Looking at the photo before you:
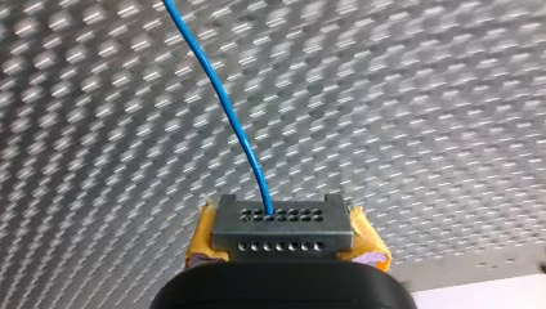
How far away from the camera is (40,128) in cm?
26.8

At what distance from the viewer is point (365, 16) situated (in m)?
0.225

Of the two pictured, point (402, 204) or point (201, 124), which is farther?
point (402, 204)

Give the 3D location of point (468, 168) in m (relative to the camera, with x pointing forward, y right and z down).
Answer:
(0.313, 0.156, 0.002)

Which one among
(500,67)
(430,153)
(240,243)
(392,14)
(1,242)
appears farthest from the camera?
(1,242)

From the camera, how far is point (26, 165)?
0.288 metres

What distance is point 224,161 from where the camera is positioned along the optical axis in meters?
0.296

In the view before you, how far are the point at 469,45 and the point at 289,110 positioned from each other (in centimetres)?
11.9

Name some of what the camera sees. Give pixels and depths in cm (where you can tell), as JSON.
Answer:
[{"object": "perforated metal table", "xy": [417, 97], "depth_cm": 26.5}, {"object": "thin blue cable", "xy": [225, 110]}]

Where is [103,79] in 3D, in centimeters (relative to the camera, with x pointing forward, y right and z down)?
(24.5, -10.8, -5.4)

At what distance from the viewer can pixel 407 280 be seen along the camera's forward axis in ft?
1.391

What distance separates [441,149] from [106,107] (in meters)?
0.244

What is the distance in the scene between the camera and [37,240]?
1.144 ft

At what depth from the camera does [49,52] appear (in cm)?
23.1

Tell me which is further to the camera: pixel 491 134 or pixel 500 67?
pixel 491 134

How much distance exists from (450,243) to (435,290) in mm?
95

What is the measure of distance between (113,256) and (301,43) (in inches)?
10.56

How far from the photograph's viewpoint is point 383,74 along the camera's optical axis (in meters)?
0.252
